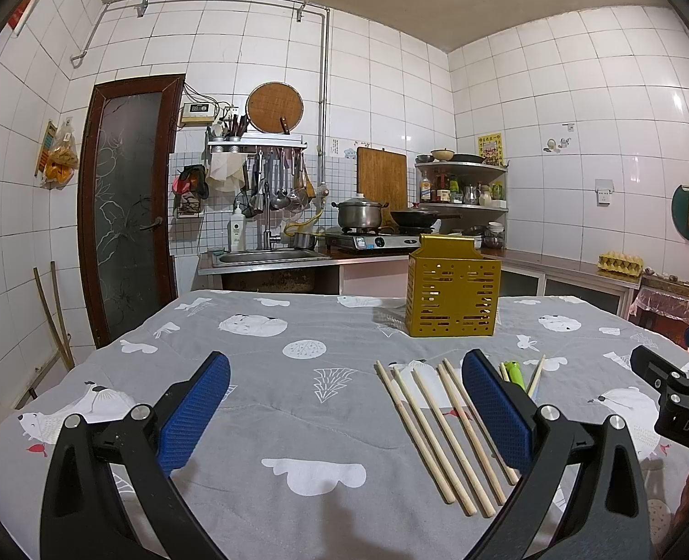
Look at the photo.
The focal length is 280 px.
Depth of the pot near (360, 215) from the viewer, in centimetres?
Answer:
Roughly 147.7 centimetres from the viewpoint.
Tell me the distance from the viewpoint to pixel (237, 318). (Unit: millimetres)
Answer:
Depth: 484 millimetres.
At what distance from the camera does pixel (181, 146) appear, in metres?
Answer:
Maybe 1.291 metres.
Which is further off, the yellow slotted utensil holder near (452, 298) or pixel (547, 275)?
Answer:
Pixel (547, 275) lies farther out.
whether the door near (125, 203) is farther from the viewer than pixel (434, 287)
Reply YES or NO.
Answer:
YES
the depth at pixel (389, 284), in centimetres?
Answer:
Pixel (389, 284) sits about 147.7 centimetres away.
